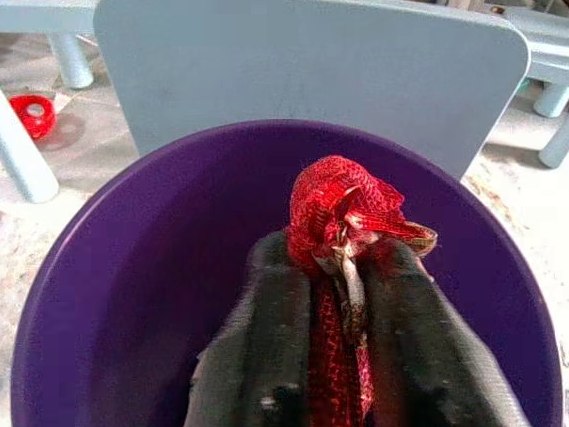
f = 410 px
Operator: What's the distance from my viewpoint to the spot at pixel (89, 112)?
Robot: That's 45.8 inches.
Operator: From the spot at pixel (257, 107), how far is the spot at pixel (77, 196)?
Robot: It comes to 30.5 inches.
Operator: If I'm looking through this camera, how far away is the spot at pixel (257, 107)?
Robot: It's 14.9 inches away.
Operator: Is the spot at pixel (60, 56) less than 20 inches out from the lens? (yes/no)
Robot: No.
Operator: Check: the spot at pixel (77, 196) nearer than 30 inches to camera? (yes/no)
Robot: No.
Operator: Would you say the spot at pixel (50, 372) is behind the spot at pixel (368, 381), depth-wise, from the camera's view? (yes/no)
Robot: Yes.
